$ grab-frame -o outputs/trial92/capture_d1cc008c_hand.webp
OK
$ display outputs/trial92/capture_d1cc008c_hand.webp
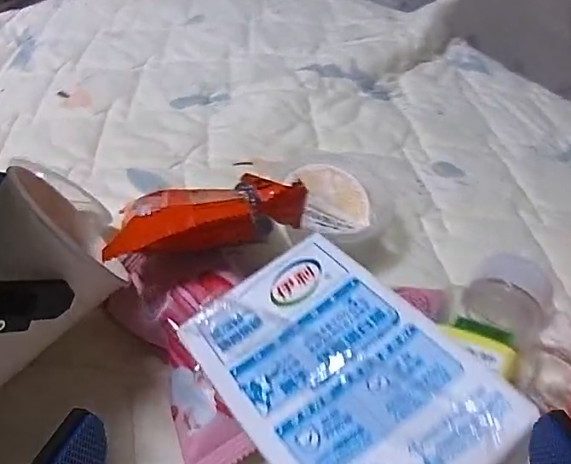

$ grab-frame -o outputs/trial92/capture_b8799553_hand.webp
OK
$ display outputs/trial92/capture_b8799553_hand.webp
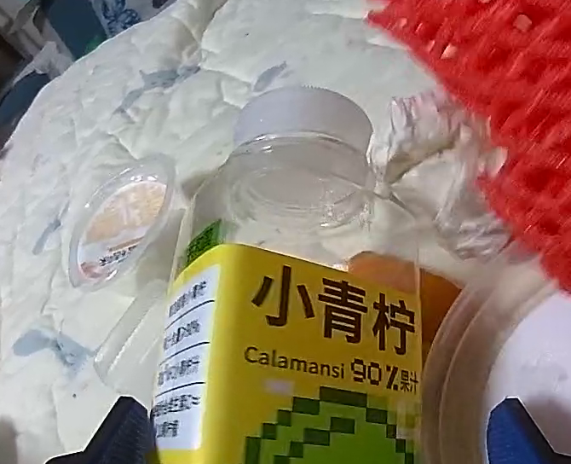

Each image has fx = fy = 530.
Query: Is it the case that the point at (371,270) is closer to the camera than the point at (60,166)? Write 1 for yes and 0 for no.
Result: 1
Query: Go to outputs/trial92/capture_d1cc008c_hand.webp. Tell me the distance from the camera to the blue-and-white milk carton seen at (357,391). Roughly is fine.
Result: ~14 cm
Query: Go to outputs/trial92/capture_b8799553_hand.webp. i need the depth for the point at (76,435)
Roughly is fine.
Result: ~21 cm
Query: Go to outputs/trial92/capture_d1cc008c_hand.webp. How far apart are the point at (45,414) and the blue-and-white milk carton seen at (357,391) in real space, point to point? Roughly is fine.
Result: ~16 cm
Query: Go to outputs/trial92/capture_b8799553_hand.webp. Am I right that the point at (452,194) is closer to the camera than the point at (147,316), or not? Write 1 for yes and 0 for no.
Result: 1
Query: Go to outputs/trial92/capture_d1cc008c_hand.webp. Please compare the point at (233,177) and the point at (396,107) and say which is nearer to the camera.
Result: the point at (233,177)
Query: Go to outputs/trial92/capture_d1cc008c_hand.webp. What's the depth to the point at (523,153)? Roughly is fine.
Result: ~39 cm
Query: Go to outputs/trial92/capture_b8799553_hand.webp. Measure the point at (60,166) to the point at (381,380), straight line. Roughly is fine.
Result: ~38 cm
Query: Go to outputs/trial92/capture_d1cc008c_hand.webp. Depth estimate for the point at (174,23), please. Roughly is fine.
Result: ~49 cm
